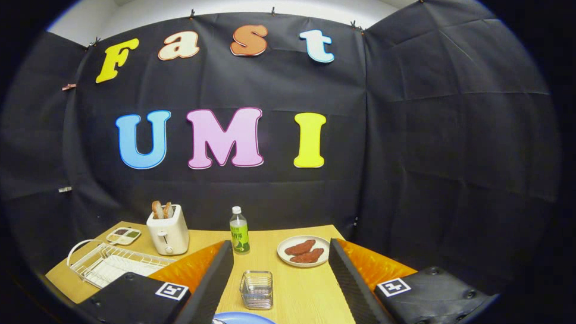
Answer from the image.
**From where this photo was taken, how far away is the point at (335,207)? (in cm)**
99.4 centimetres.

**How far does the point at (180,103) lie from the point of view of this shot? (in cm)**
76.0 centimetres.

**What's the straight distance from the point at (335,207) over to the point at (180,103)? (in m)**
0.981 metres.

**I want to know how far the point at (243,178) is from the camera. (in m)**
0.860 metres.

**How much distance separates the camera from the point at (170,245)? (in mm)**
522 millimetres.

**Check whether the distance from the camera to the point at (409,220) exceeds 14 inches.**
Yes.

